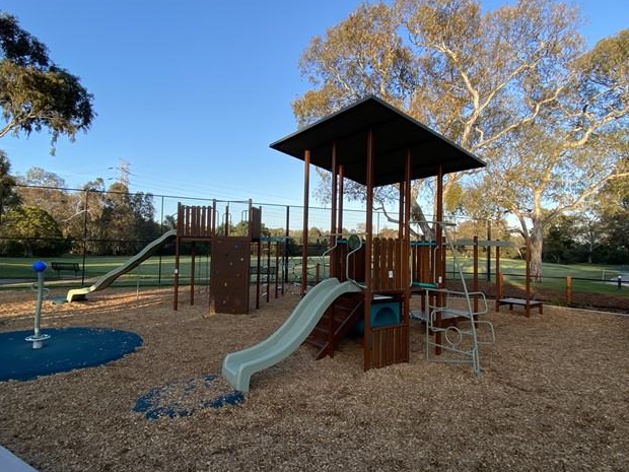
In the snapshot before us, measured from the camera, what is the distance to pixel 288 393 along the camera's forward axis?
3.89 m

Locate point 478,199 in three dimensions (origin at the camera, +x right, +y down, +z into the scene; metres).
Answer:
(7.68, -1.70, 16.11)

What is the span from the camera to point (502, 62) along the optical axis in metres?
14.2

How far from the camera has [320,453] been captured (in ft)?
8.96

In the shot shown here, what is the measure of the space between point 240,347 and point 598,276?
97.7ft

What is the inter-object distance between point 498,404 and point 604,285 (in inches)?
797

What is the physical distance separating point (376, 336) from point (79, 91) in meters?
15.0

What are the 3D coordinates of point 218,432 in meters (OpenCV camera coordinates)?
(-0.84, 1.72, 3.01)

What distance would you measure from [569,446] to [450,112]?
13984 mm

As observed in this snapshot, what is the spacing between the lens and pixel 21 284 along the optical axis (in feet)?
43.7

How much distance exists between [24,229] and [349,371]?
35841 mm

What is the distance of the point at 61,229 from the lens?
40.3 metres

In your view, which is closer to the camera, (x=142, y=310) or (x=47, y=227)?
(x=142, y=310)

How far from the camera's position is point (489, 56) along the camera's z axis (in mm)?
14258

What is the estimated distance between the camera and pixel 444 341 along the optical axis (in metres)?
6.58

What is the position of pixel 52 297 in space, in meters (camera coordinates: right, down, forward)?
(-7.88, 1.87, 10.37)

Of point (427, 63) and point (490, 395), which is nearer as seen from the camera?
point (490, 395)

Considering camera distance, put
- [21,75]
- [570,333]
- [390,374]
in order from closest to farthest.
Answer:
[390,374]
[570,333]
[21,75]

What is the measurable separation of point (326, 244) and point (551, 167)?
1113 centimetres

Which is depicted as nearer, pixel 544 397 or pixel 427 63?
pixel 544 397

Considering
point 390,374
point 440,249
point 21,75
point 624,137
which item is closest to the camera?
point 390,374

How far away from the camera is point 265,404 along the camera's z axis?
3594 mm

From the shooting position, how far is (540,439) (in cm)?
301
